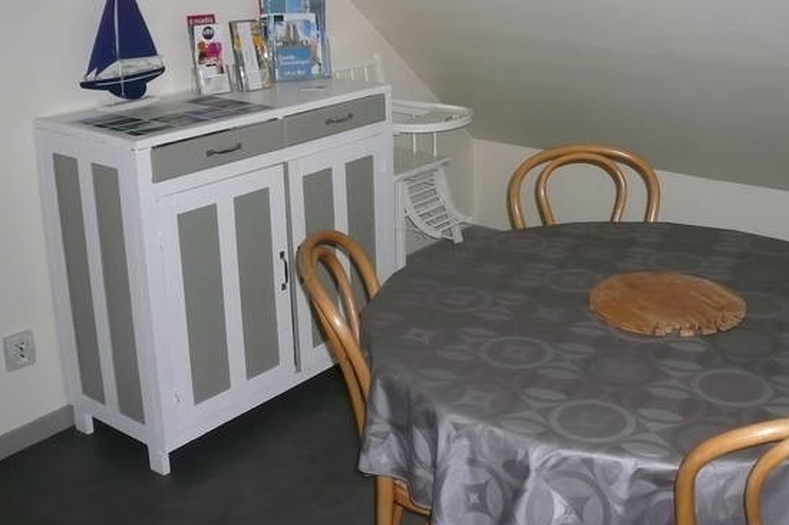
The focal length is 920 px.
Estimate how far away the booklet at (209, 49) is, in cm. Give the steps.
Edge pixels: (203, 14), (215, 93)
Physical size ≈ 24.6 cm
Size in pixels = √((215 - 203)² + (93 - 14)²) = 80 px
Depth = focal length · physical size / size in pixels = 920 · 24.6 / 80 = 282.9 cm
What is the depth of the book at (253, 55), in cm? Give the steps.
Edge pixels: (246, 19), (254, 90)
Physical size ≈ 22.6 cm
Size in pixels = √((254 - 246)² + (90 - 19)²) = 71 px
Depth = focal length · physical size / size in pixels = 920 · 22.6 / 71 = 292.8 cm
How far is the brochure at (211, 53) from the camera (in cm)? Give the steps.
Edge pixels: (203, 13), (214, 93)
Physical size ≈ 24.6 cm
Size in pixels = √((214 - 203)² + (93 - 13)²) = 81 px
Depth = focal length · physical size / size in pixels = 920 · 24.6 / 81 = 279.4 cm
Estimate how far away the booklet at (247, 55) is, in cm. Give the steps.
Edge pixels: (246, 19), (254, 90)
Physical size ≈ 22.5 cm
Size in pixels = √((254 - 246)² + (90 - 19)²) = 71 px
Depth = focal length · physical size / size in pixels = 920 · 22.5 / 71 = 291.5 cm
